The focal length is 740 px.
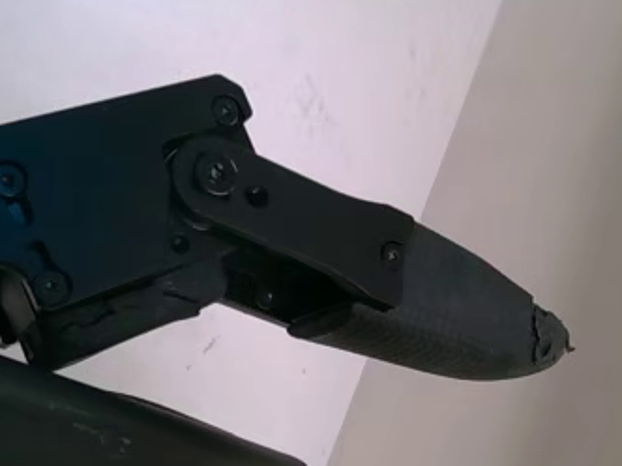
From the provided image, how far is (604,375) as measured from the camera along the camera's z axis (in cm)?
44.3

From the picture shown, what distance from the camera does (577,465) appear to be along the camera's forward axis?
42.7cm

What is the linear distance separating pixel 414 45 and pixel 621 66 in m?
0.161

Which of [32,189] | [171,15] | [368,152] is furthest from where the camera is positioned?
[368,152]

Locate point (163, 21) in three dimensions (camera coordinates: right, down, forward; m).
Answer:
(-0.055, -0.079, 0.278)

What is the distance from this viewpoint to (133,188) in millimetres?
80

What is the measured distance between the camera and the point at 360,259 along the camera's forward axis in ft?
0.306

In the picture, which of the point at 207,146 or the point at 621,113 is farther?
the point at 621,113

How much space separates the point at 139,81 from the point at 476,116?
12.00 inches

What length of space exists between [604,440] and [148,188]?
414 mm

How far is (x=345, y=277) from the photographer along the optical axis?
9.1 centimetres

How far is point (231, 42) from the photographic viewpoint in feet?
1.023

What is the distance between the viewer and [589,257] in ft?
1.544

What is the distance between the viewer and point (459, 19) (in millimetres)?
496

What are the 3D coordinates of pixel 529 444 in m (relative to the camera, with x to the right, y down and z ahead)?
(0.130, 0.126, 0.439)

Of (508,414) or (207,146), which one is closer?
(207,146)

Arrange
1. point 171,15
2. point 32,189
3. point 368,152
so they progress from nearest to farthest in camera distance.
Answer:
1. point 32,189
2. point 171,15
3. point 368,152

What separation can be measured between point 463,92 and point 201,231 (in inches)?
18.30

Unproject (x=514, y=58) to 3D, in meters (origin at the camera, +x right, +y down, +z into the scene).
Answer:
(0.141, -0.121, 0.530)

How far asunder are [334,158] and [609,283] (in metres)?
0.198

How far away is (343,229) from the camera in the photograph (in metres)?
0.093

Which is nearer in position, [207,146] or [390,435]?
[207,146]
